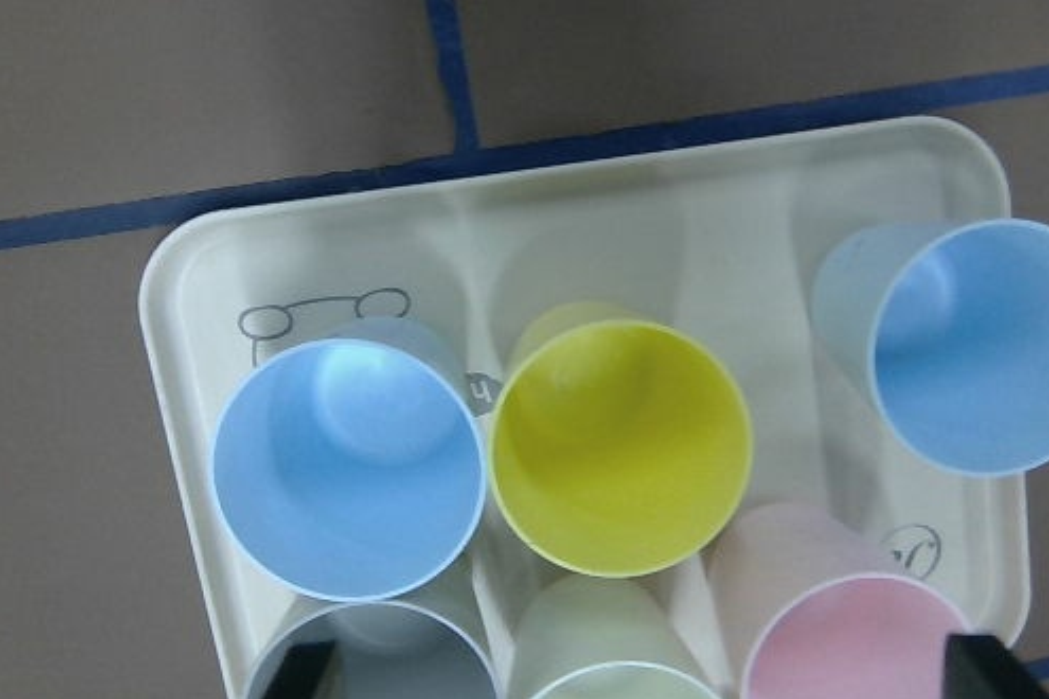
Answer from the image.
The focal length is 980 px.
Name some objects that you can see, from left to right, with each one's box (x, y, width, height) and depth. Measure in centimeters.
blue plastic cup: [212, 318, 273, 284]; 32.8 cm
yellow plastic cup: [490, 303, 262, 275]; 32.9 cm

